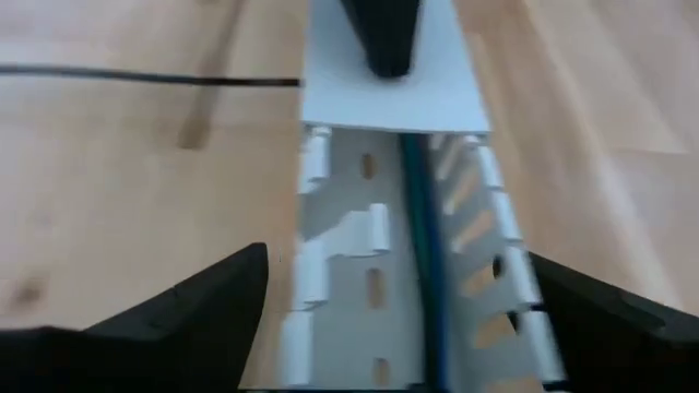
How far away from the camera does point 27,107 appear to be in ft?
0.434

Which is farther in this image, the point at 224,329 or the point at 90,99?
the point at 90,99

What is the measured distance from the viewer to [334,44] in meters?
0.104

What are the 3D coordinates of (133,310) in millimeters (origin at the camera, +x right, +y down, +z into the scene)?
(-40, 20, 64)

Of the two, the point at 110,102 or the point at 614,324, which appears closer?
the point at 614,324

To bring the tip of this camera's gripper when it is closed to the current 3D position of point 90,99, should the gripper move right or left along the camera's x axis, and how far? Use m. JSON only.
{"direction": "left", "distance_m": 0.114}

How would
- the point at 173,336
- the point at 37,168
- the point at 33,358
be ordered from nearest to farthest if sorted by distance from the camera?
the point at 33,358
the point at 173,336
the point at 37,168

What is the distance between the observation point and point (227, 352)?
0.079 m

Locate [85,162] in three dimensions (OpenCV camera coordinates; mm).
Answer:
(-95, -13, 125)

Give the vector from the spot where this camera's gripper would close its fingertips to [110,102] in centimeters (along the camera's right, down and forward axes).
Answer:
(-10.6, -5.8, 3.0)

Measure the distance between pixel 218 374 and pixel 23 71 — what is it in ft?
0.496

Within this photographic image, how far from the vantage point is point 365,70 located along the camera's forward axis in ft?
0.323

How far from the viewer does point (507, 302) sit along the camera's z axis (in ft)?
0.253

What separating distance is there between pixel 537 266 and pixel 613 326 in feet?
0.080

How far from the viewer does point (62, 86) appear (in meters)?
0.140

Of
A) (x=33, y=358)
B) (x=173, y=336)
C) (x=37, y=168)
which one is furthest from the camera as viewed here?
(x=37, y=168)

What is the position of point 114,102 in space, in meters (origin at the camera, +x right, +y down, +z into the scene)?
(-0.095, -0.039, 0.139)

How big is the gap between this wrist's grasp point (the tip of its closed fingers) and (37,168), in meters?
0.123

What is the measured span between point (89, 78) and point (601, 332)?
0.621 ft

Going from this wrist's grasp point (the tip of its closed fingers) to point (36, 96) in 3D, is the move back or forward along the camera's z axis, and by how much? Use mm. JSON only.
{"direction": "forward", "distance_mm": 26}

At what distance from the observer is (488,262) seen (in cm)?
8.1

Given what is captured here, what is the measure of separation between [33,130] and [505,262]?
0.163 metres

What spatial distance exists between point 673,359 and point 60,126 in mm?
183

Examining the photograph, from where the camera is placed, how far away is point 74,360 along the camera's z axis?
0.039 meters

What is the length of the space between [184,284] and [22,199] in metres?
0.084

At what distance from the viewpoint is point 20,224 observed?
11.0cm

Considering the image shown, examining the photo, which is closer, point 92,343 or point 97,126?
point 92,343
